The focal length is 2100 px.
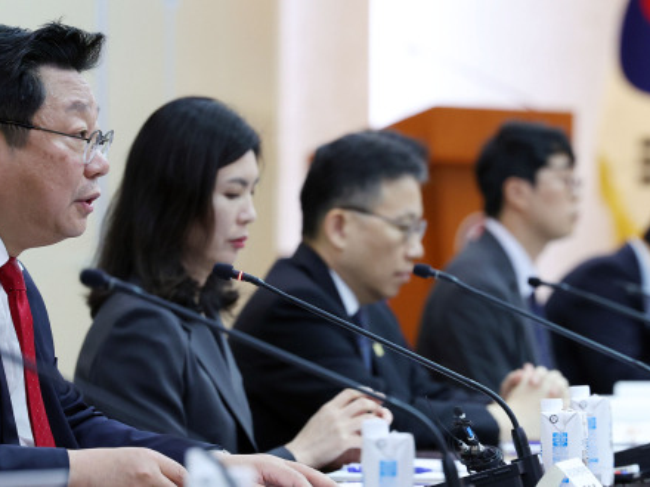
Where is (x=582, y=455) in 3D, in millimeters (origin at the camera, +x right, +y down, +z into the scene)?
(435, 358, 3541)

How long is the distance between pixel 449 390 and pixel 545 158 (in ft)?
4.27

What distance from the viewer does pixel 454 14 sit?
11276 mm

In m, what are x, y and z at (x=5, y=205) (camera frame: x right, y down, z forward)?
(-0.49, -0.06, 3.24)

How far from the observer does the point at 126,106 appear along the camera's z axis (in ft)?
20.9

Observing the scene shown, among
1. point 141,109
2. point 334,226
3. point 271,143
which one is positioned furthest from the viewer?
point 271,143

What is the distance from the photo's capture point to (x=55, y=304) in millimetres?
5851

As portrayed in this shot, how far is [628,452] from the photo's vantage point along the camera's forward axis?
3.99m

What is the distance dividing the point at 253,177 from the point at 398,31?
625cm

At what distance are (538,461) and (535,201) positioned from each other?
368 cm

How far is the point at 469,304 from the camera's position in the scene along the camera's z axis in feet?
20.4

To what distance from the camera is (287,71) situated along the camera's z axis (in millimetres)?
9789

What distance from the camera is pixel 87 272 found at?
2836mm

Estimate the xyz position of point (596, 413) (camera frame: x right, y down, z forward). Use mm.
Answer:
(484, 305, 3744)

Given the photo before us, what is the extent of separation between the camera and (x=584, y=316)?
24.1 feet

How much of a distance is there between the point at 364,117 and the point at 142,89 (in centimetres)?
368

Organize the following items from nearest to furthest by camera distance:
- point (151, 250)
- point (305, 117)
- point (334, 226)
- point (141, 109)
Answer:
point (151, 250) → point (334, 226) → point (141, 109) → point (305, 117)

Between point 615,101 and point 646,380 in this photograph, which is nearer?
point 646,380

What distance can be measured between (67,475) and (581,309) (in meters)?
4.77

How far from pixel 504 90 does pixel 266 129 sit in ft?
11.6

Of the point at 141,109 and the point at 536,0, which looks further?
the point at 536,0

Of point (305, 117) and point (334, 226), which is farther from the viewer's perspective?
point (305, 117)

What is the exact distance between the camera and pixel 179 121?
4360mm
